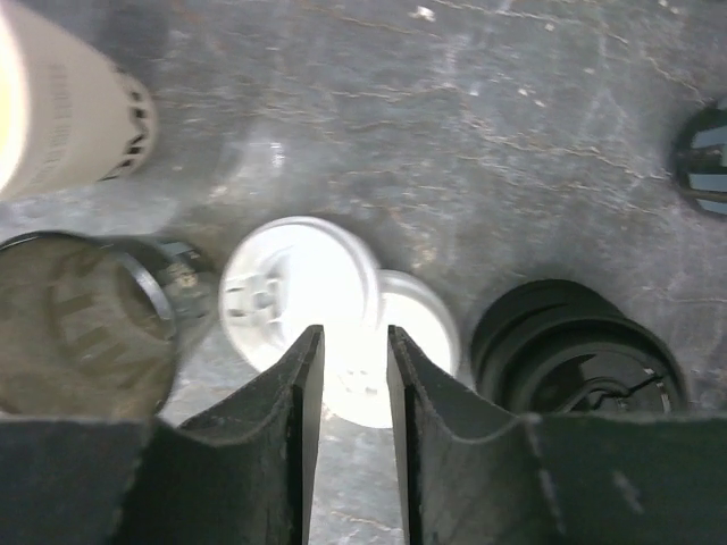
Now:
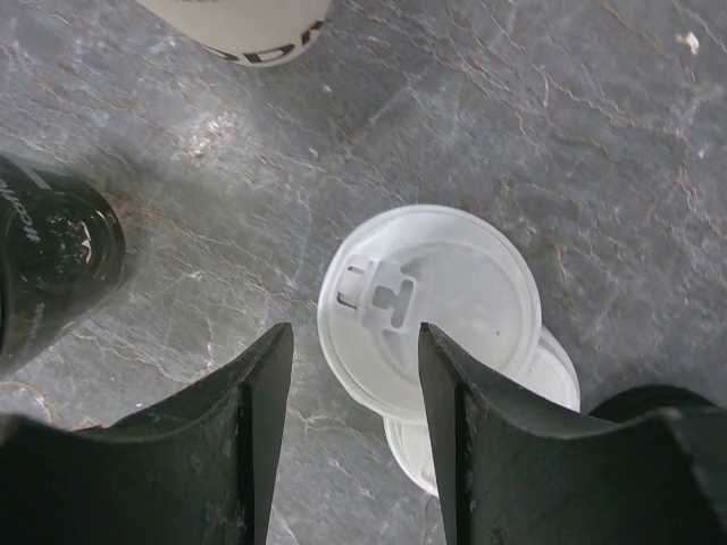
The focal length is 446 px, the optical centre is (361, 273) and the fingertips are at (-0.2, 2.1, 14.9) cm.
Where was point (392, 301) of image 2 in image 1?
[268, 300]
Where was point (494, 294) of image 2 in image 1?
[333, 270]
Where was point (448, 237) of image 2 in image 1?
[287, 242]
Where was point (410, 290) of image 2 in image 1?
[277, 287]
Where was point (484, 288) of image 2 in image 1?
[325, 269]
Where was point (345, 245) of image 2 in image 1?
[223, 274]
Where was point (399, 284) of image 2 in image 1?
[267, 287]
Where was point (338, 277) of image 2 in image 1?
[224, 299]
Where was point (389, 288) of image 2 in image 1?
[262, 293]
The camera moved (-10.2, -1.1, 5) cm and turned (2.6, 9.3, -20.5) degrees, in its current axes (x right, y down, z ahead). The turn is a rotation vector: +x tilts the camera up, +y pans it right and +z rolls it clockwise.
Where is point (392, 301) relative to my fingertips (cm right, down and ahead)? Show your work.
In image 1: (268, 300)
Lens distortion: small
Corrected for the turn = (268, 300) rotated by (-2.6, -9.3, 20.5) degrees = (183, 272)
Disparity in x = 183 - 392 = -209 px
Pixels from centre = 183 - 361 = -178 px
Depth = (focal length * move right - pixels from centre * move ahead) / disparity = (446 * (-10.2) - (-178) * 5) / (-209) = (-4549.2 - (-890)) / (-209) = -3659.2 / (-209) = 17.5 cm
Right of the camera = (x - centre x) * depth / focal length = (392 - 361) * 17.5 / 446 = 1.2 cm
Down from the camera = (y - centre y) * depth / focal length = (301 - 273) * 17.5 / 446 = 1.1 cm
From the fingertips = (right, down, depth) - fingertips = (1.2, 1.1, 17.5) - (-0.2, 2.1, 14.9) = (1.4, -1.0, 2.6) cm
Between the fingers? no
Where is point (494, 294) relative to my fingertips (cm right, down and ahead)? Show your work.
In image 1: (333, 270)
Lens distortion: small
Corrected for the turn = (333, 270) rotated by (-2.6, -9.3, 20.5) degrees = (260, 267)
Disparity in x = 260 - 494 = -234 px
Pixels from centre = 260 - 361 = -101 px
Depth = (focal length * move right - pixels from centre * move ahead) / disparity = (446 * (-10.2) - (-101) * 5) / (-234) = (-4549.2 - (-505)) / (-234) = -4044.2 / (-234) = 17.3 cm
Right of the camera = (x - centre x) * depth / focal length = (494 - 361) * 17.3 / 446 = 5.2 cm
Down from the camera = (y - centre y) * depth / focal length = (294 - 273) * 17.3 / 446 = 0.8 cm
From the fingertips = (right, down, depth) - fingertips = (5.2, 0.8, 17.3) - (-0.2, 2.1, 14.9) = (5.4, -1.3, 2.4) cm
Between the fingers? no
